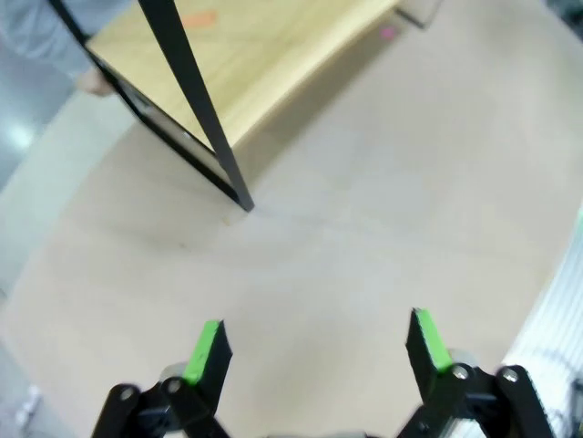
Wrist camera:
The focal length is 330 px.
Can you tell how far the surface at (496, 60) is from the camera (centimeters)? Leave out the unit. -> 43.8
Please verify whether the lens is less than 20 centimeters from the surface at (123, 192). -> no
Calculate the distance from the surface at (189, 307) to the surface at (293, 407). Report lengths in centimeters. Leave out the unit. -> 16.7
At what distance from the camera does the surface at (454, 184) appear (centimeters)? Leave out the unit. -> 39.6
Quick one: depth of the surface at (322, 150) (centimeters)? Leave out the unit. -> 39.7
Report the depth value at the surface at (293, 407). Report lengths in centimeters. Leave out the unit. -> 34.3
